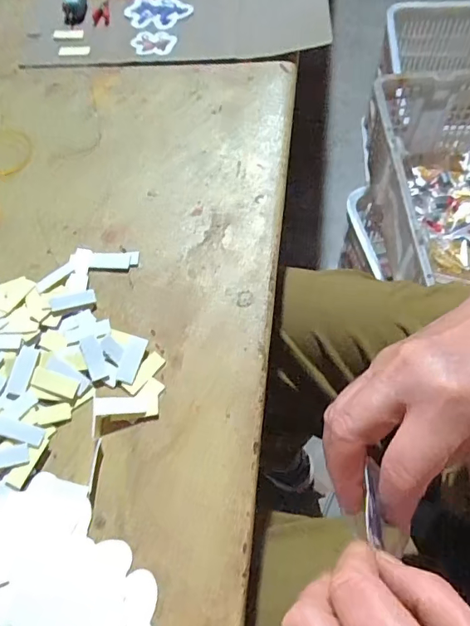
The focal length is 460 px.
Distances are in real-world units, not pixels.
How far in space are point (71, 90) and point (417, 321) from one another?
359 mm

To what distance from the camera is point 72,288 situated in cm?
30.8

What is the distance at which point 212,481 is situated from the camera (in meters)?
0.26

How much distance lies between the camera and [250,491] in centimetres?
25.5

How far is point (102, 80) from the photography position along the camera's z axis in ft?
1.31

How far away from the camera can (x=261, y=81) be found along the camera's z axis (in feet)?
1.28

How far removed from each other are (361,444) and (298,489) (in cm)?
62.7

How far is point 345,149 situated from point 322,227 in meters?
0.23

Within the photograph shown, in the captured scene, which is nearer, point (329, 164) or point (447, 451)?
point (447, 451)

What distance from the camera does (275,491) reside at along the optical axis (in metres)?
0.80

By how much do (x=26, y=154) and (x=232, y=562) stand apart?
0.33m

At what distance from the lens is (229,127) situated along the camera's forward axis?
1.226 feet

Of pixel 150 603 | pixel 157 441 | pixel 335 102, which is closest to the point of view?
pixel 150 603

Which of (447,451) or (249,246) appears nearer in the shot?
(447,451)

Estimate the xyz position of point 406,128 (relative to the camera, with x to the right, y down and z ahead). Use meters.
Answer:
(0.316, -0.341, 0.854)

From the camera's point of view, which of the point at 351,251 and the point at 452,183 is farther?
the point at 351,251

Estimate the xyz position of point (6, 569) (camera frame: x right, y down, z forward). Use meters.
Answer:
(-0.115, 0.130, 0.234)

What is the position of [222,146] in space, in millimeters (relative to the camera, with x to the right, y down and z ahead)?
(-10, -131, 365)

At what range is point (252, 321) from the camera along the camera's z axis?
30.0cm

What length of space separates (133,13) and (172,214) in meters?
0.23

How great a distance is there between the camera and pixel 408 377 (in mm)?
220

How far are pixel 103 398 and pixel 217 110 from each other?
0.818 feet

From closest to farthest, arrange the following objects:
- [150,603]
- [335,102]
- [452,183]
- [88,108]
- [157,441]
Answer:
1. [150,603]
2. [157,441]
3. [88,108]
4. [452,183]
5. [335,102]
